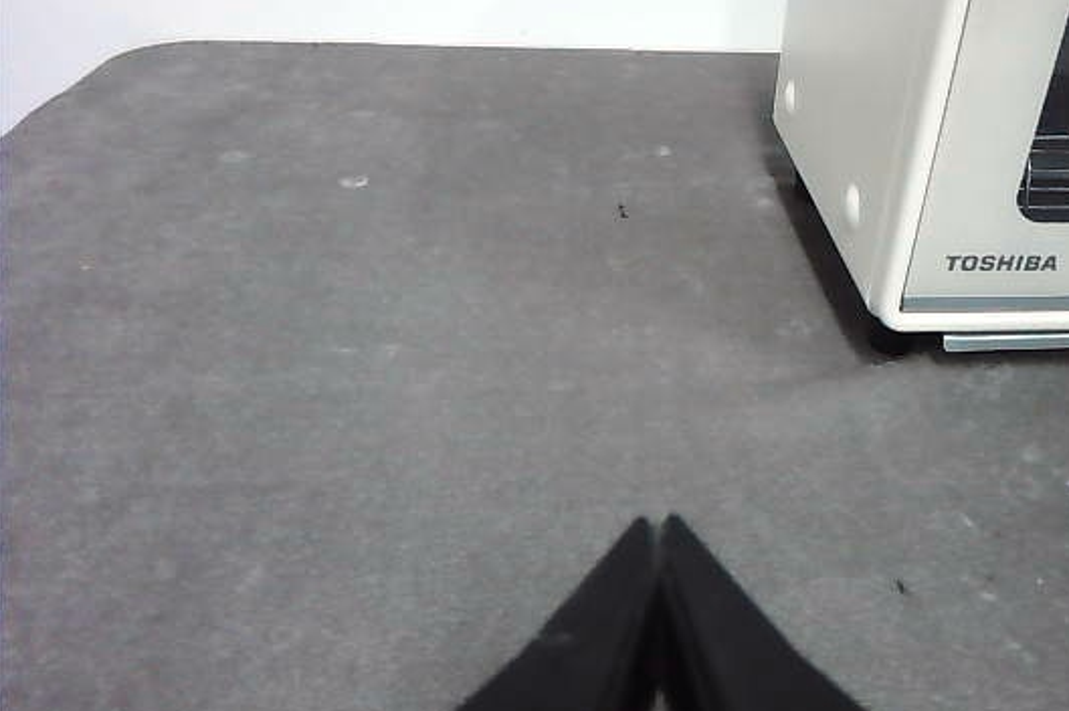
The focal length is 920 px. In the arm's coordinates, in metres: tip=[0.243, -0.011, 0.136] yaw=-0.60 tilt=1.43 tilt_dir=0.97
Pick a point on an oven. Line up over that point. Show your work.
Oven: pixel (1051, 77)
Where the gripper would land: below the picture
Error right in the picture ≈ 0.124 m
Error up in the picture ≈ 0.202 m
Picture right, in the arm's axes = (cos(yaw), sin(yaw)) = (cos(-0.60), sin(-0.60)) = (0.825, -0.565)
Picture up, in the arm's axes = (-sin(yaw), cos(yaw)) = (0.565, 0.825)
Move = error right · picture right + error up · picture up = 0.124 · (0.825, -0.565) + 0.202 · (0.565, 0.825) = (0.216, 0.097) m
Goal = tip + move = (0.243, -0.011) + (0.216, 0.097) = (0.459, 0.086) m
Length of the move = √(0.216² + 0.097²) = 0.237 m
Lined up to begin with (within 0.02 m)? 0.237 ≥ 0.02, so no
